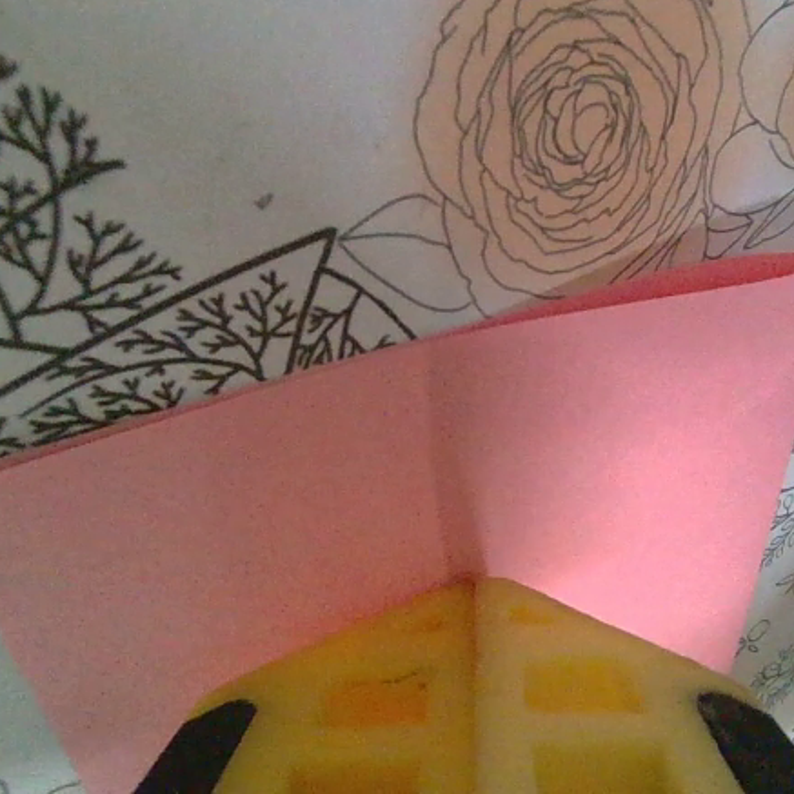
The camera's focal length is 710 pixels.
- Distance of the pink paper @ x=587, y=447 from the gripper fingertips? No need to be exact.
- approx. 0.03 meters
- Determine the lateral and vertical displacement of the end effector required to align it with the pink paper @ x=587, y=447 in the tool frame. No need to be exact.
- 0.01 meters right / 0.02 meters up
